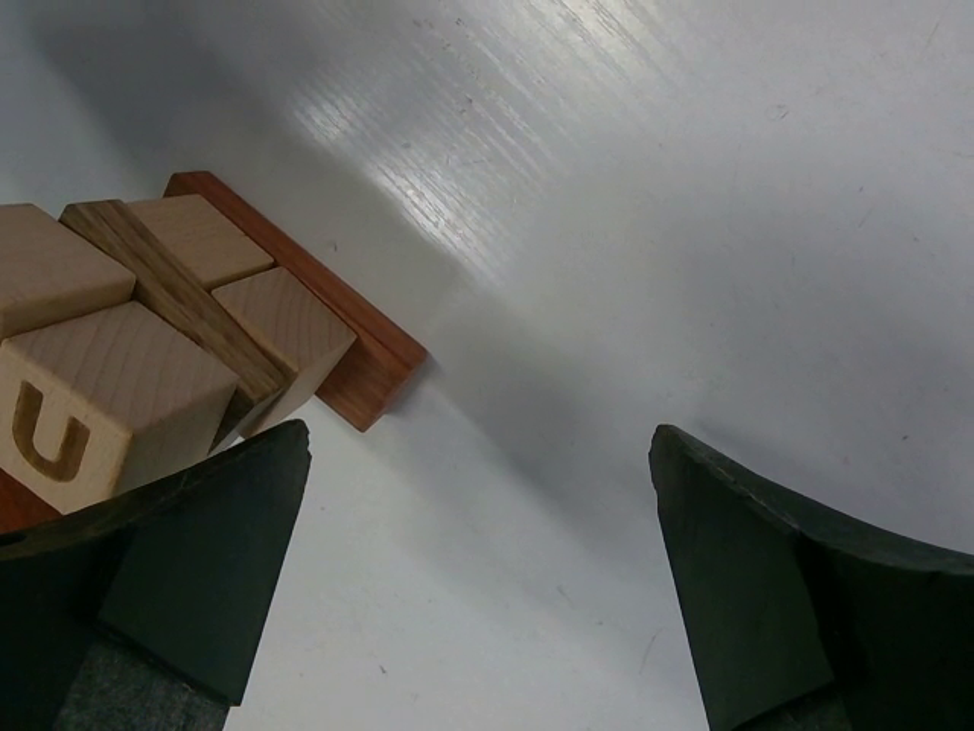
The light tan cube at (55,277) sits 9 cm from the gripper's fingertips.
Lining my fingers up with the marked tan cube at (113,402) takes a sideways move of 6 cm left.
